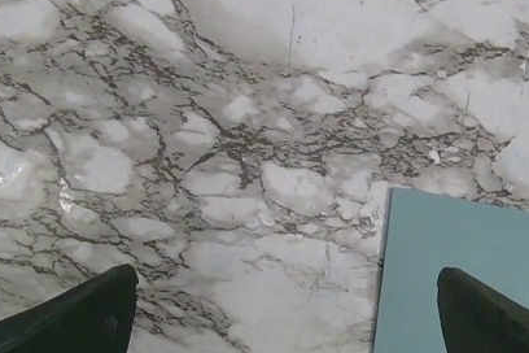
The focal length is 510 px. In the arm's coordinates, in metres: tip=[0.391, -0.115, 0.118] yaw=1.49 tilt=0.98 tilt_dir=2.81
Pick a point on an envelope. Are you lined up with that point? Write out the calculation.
Envelope: pixel (419, 352)
Where the gripper would land if it went straight down: (220, 267)
Offset right in the image: about 0.110 m
Offset up in the image: about -0.048 m
Image right, in the arm's axes = (cos(yaw), sin(yaw)) = (cos(1.49), sin(1.49)) = (0.081, 0.997)
Image up, in the arm's axes = (-sin(yaw), cos(yaw)) = (-0.997, 0.081)
Move = offset right * image right + offset up * image up = 0.110 * (0.081, 0.997) + (-0.048) * (-0.997, 0.081) = (0.057, 0.106) m
Target = tip + move = (0.391, -0.115) + (0.057, 0.106) = (0.448, -0.009) m
Length of the move = sqrt(0.057^2 + 0.106^2) = 0.120 m
Lined up (within 0.02 m)? 0.120 >= 0.02, so no
